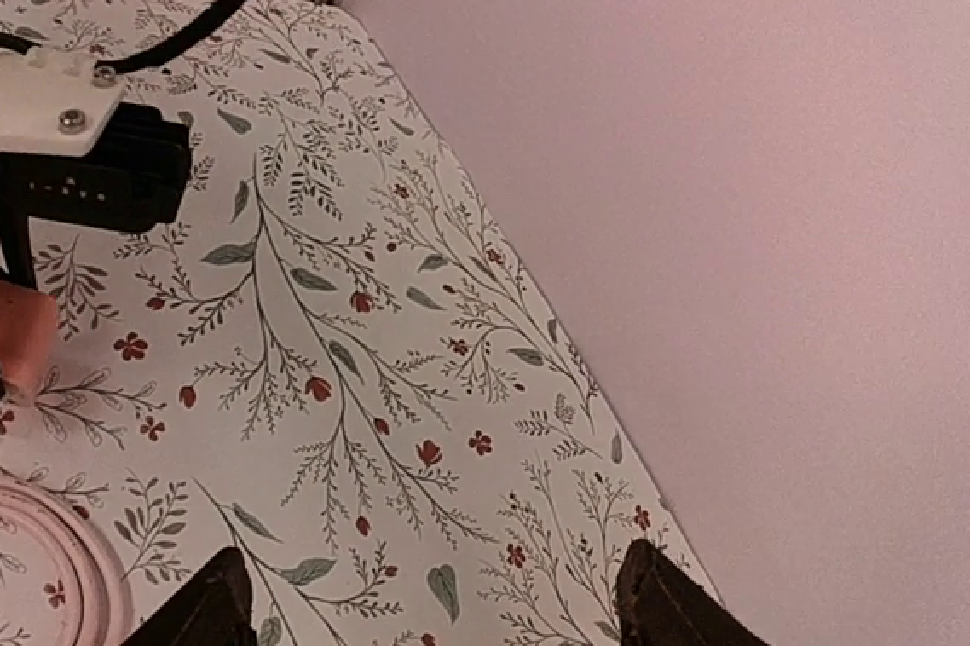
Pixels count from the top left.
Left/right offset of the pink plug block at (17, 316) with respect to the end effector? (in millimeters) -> Approximately 163 millimeters left.
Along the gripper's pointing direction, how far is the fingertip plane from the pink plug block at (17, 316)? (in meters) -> Around 0.106 meters to go.
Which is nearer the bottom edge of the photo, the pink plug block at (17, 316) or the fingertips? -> The fingertips are nearer the bottom of the photo than the pink plug block at (17, 316).
